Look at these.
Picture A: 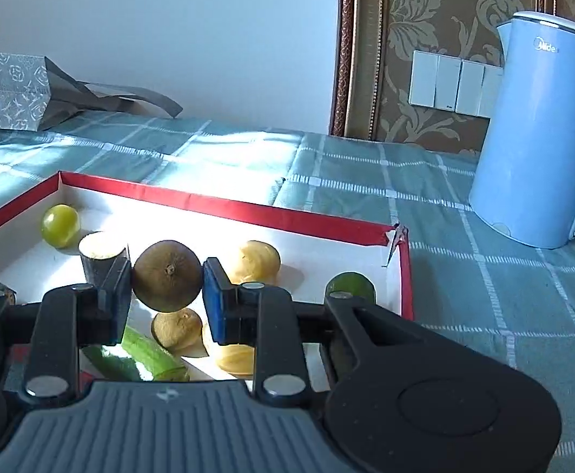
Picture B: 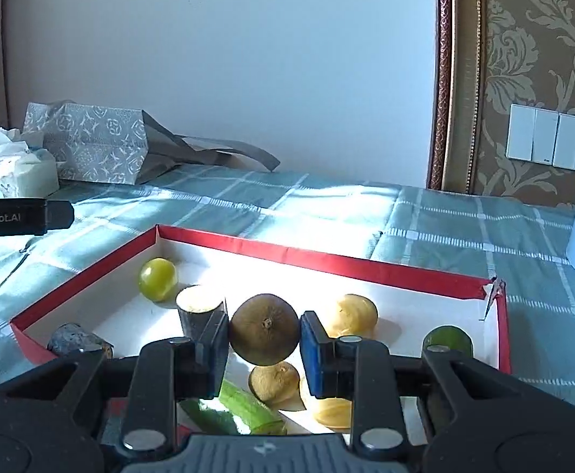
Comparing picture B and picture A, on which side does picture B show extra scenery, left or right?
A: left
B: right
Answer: A
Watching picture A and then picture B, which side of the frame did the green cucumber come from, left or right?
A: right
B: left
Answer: B
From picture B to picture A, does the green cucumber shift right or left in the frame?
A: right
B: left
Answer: B
